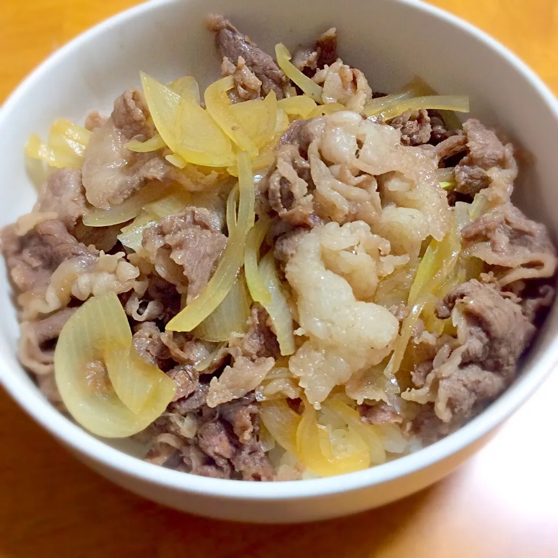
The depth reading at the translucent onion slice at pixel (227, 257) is 21.9 cm.
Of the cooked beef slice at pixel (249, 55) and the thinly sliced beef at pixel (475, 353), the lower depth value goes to the thinly sliced beef.
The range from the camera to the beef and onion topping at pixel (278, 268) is 22.1 cm.
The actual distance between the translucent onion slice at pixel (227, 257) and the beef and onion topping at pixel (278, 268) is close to 1.3 cm.
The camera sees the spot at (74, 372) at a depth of 21.1 cm.
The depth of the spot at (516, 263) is 21.6 cm.
